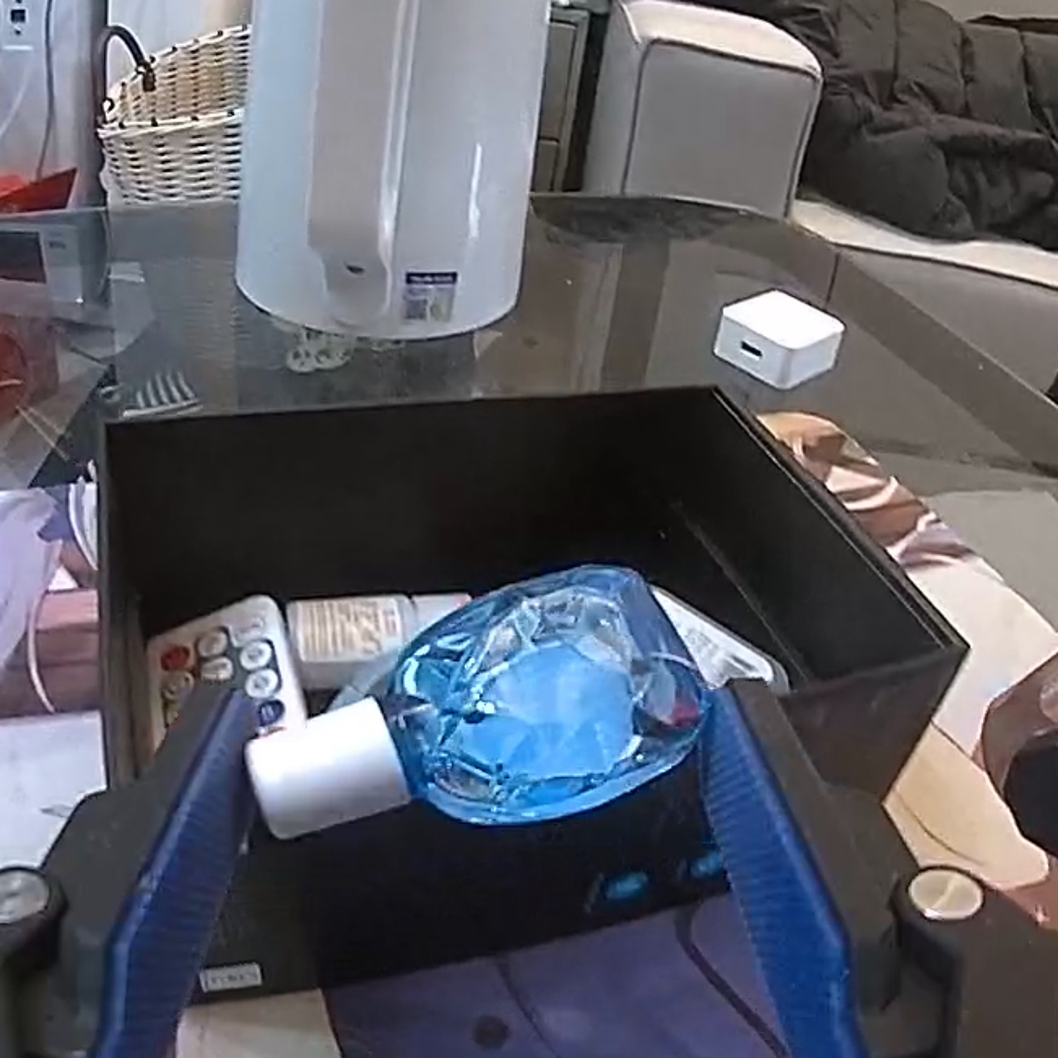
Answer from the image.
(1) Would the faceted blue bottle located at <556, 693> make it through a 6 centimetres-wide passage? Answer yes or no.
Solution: yes
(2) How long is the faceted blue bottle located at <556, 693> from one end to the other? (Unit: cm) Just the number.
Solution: 5.7
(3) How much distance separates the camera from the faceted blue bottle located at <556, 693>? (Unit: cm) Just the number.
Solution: 11.8
